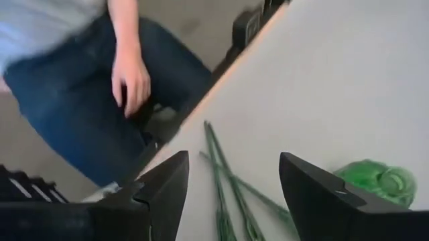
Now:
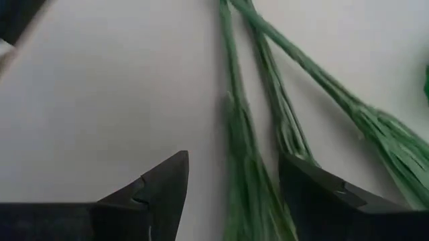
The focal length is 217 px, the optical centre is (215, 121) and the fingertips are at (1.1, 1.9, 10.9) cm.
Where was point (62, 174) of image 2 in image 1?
out of view
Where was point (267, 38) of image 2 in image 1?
[239, 184]
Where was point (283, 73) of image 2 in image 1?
[246, 198]
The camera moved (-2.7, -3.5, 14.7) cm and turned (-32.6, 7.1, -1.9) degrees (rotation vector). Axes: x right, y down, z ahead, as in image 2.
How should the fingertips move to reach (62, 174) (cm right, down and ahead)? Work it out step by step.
Same point in image 1: out of view, so can't triangulate
Estimated depth: about 11.8 cm
Right of the camera: about -8.5 cm
Down from the camera: about 2.9 cm
Offset = (right, down, depth) - fingertips = (-8.5, 2.9, 11.8) - (1.1, 1.9, 10.9) = (-9.6, 1.0, 0.9) cm
Would the fingertips close on that exact spot? no
